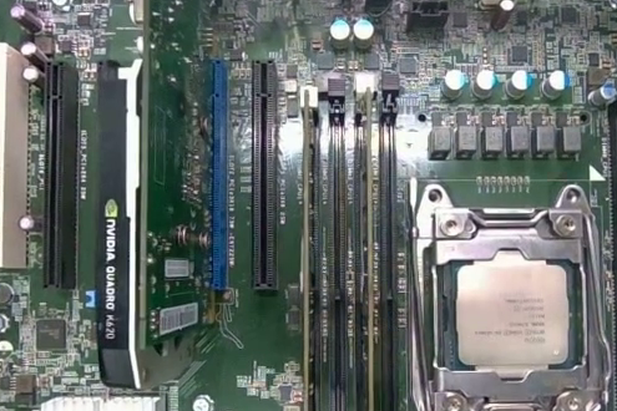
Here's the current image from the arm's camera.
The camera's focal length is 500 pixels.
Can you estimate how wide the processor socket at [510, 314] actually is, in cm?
Around 4.3 centimetres across.

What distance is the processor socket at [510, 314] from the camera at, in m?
That's 0.190 metres.

